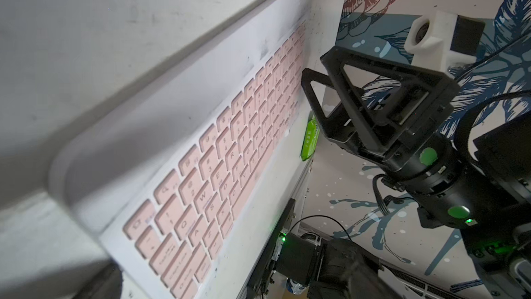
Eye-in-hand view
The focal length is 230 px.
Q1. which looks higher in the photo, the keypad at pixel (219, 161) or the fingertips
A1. the keypad at pixel (219, 161)

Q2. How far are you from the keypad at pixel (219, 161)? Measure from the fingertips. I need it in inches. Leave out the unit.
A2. 2.6

